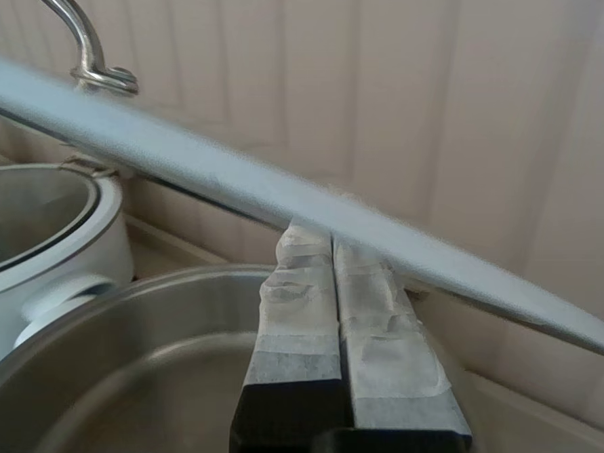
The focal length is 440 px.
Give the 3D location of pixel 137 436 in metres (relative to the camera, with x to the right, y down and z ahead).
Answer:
(-0.130, 0.164, 0.329)

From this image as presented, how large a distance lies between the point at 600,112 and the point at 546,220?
0.081 meters

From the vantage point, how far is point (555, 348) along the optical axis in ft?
1.132

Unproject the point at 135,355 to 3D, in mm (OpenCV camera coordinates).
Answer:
(-148, 114, 374)

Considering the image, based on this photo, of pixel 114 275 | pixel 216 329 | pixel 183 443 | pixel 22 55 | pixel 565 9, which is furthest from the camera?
pixel 22 55

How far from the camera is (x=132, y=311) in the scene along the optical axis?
0.365m

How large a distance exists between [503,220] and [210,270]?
0.246 metres

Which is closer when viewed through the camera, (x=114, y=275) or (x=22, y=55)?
(x=114, y=275)

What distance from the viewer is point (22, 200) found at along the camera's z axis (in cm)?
57.3

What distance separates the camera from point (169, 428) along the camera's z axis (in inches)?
13.18

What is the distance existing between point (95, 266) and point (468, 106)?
1.275 ft

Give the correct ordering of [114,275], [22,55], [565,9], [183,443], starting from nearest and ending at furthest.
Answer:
1. [565,9]
2. [183,443]
3. [114,275]
4. [22,55]

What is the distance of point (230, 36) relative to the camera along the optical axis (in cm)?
42.7

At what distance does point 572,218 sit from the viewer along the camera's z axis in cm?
30.7

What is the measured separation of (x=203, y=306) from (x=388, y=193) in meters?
0.195

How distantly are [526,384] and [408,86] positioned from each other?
27.2cm

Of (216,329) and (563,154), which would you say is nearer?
(563,154)

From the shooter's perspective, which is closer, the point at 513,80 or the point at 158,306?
the point at 513,80

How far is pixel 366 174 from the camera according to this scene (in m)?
0.393

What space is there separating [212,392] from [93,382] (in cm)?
9.7

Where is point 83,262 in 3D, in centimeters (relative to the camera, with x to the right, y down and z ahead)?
(-22.4, 3.6, 43.1)

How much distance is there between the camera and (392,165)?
1.229 feet

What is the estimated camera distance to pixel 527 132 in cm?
30.5
